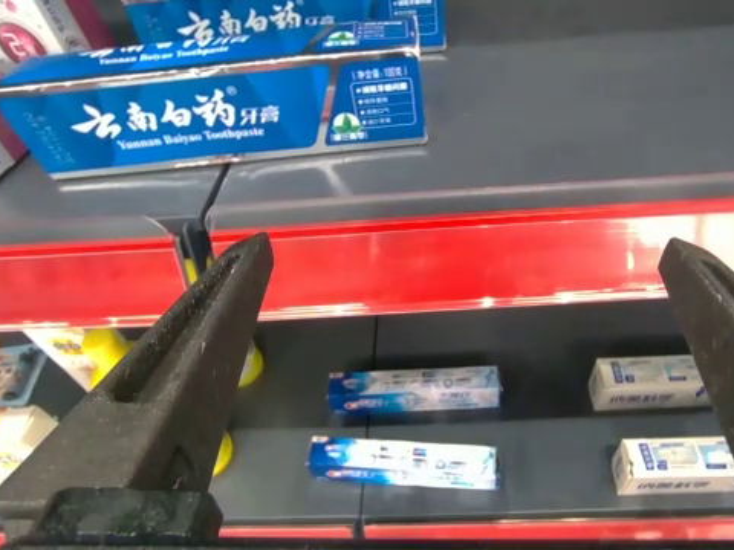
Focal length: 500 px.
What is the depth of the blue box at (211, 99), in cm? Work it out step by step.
Physical span ≈ 18.1 cm
Opposite edges: (9, 120), (420, 79)
Span in the image = √((420 - 9)² + (120 - 79)²) = 413 px
Distance from the camera = focal length × physical span / span in the image = 500 × 18.1 / 413 = 21.9 cm
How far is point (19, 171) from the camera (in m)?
0.249
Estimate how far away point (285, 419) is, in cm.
62.0
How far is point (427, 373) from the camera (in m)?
0.613
